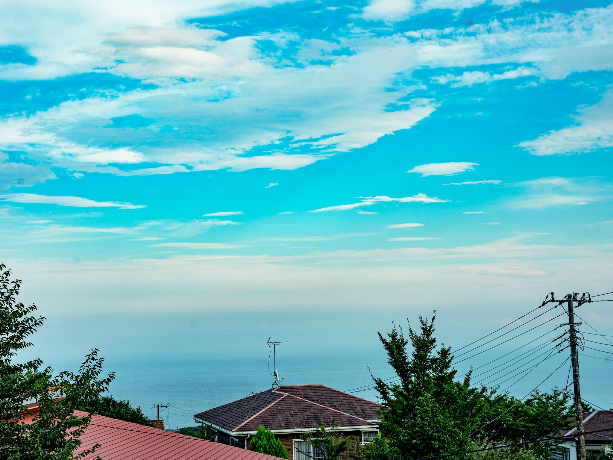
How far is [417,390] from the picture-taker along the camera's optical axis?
960 inches

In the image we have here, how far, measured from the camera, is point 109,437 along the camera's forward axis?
719 inches

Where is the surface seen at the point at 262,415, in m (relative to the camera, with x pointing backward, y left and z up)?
(-32.41, 2.67, -11.14)

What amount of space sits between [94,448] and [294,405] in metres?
24.1

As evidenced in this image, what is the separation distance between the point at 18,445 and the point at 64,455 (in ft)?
2.77

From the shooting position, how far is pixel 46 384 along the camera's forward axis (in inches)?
427

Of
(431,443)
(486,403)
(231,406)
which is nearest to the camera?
(431,443)

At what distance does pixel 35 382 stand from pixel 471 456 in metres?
16.5

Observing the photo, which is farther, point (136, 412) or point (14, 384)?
point (136, 412)

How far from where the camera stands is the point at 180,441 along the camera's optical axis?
19516 millimetres

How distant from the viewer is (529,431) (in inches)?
1185

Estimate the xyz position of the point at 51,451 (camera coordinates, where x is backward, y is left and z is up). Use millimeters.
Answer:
(-10586, 5007, -4349)

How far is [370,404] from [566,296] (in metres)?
17.4

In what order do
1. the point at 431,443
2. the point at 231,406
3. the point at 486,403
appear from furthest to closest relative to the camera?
the point at 231,406 → the point at 486,403 → the point at 431,443

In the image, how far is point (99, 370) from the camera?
39.0 feet

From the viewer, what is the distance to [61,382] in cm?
1147

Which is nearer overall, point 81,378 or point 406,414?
point 81,378

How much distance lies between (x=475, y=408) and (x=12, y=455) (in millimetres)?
19106

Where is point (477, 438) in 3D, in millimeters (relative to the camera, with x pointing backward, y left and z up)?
(-27641, -8764, -10697)

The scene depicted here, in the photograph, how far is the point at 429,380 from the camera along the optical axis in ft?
80.2

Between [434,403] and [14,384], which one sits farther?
[434,403]

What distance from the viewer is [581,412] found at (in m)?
22.9

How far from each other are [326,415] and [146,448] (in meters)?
16.7
